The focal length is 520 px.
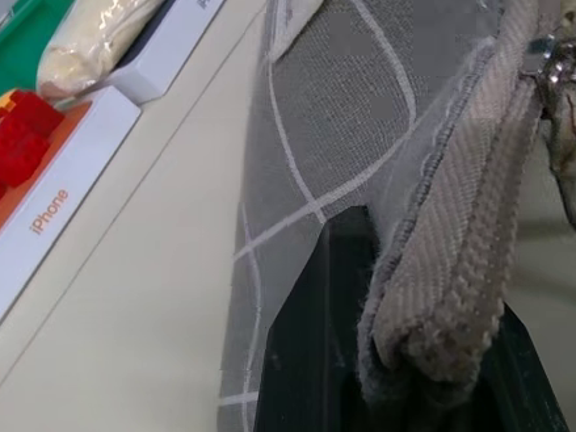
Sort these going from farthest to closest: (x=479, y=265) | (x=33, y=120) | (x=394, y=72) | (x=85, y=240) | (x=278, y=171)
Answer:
(x=33, y=120) → (x=85, y=240) → (x=278, y=171) → (x=394, y=72) → (x=479, y=265)

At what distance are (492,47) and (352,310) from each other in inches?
1.54

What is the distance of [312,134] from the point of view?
0.386ft

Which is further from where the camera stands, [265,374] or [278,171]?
[278,171]

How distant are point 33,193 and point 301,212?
25.3cm

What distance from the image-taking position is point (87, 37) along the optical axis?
35.3 centimetres

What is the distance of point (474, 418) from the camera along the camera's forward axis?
60 mm

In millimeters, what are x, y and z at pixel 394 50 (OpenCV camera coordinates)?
(20, -31, 93)

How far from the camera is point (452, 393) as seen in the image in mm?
58

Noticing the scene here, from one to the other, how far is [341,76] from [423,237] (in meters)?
0.057

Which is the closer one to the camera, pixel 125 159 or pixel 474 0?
pixel 474 0

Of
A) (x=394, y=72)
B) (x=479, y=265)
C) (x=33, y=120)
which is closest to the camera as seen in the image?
(x=479, y=265)

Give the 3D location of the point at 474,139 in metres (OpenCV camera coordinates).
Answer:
(0.022, -0.009, 0.060)

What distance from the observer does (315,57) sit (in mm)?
114

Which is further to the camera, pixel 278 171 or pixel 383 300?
pixel 278 171

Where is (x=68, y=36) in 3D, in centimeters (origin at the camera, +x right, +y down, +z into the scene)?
(-14.8, -12.2, 35.5)

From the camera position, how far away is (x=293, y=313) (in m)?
0.069

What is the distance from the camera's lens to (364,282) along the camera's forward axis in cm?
6.9

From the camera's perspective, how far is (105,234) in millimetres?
287

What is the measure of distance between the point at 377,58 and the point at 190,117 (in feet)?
0.728

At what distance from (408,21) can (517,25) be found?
0.027m

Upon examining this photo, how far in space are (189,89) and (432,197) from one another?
0.293m

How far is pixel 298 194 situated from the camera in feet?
0.397
